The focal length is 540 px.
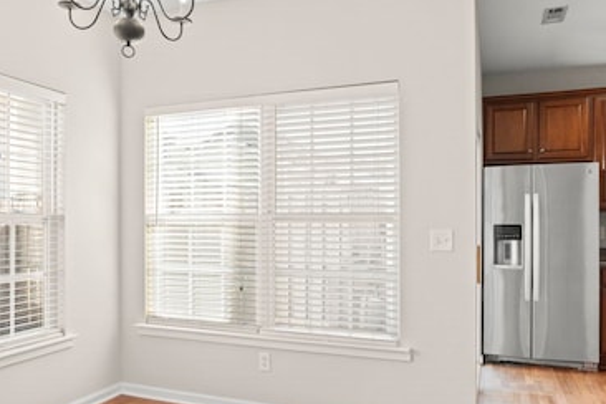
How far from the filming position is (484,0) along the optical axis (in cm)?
387

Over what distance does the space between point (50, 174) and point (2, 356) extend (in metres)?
1.15

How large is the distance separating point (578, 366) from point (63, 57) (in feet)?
15.9

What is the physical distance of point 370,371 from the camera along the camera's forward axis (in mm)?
3316

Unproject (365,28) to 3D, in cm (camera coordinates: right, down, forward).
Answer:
(38, -107, 340)

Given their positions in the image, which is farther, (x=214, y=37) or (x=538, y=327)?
(x=538, y=327)

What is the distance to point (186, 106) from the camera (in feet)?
12.5

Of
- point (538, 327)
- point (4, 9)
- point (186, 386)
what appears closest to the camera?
point (4, 9)

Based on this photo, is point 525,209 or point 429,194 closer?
point 429,194

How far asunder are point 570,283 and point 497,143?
1.50m

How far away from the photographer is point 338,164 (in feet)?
11.3

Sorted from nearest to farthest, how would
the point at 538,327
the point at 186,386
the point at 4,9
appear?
the point at 4,9, the point at 186,386, the point at 538,327

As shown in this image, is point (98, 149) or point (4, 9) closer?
point (4, 9)

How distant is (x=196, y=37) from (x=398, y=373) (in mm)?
2640

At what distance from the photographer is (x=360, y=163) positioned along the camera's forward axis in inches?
134

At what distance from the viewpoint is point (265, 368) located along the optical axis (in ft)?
11.7

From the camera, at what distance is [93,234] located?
3.75m

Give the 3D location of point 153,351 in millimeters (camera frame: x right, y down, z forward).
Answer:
(-1099, 1096, 3873)

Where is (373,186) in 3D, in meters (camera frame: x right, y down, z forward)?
(0.43, -0.10, 3.38)

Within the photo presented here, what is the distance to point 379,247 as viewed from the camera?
336cm

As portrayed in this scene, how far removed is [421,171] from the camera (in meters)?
3.28

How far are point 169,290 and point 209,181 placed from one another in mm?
858

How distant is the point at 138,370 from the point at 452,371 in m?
2.24
